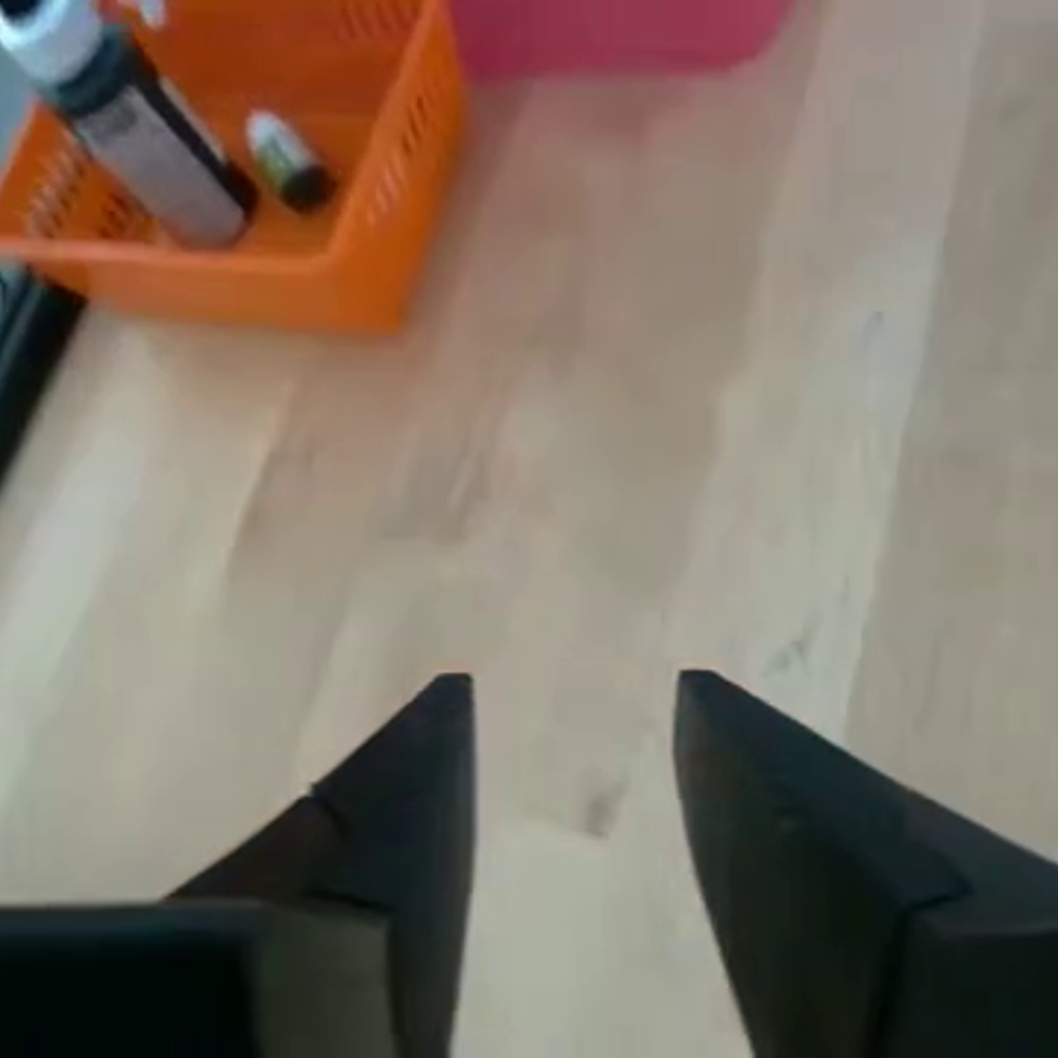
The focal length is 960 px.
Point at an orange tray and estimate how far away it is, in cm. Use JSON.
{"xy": [345, 63], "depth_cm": 32.8}
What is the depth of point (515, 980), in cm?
22.8
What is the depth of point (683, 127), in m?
0.299
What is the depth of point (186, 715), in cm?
28.9
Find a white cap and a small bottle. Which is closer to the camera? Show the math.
White cap: at (51, 42), depth ≈ 27.2 cm
Small bottle: at (142, 133), depth ≈ 30.1 cm
Depths: 27.2 < 30.1
Answer: white cap
